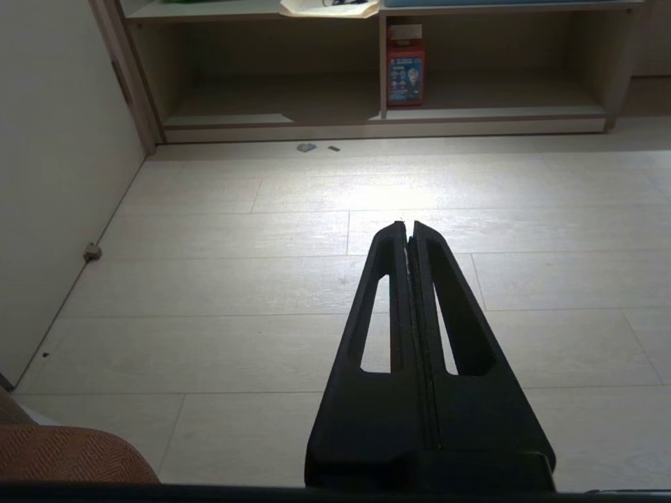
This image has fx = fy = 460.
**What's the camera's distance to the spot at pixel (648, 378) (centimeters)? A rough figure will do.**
82 cm

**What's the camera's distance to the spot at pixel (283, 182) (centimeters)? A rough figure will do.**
144 cm

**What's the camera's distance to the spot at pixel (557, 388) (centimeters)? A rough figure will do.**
82 cm

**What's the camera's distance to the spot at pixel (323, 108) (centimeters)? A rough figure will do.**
168 cm

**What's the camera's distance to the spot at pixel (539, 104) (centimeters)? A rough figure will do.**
160 cm

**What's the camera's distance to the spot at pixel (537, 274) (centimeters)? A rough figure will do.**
105 cm

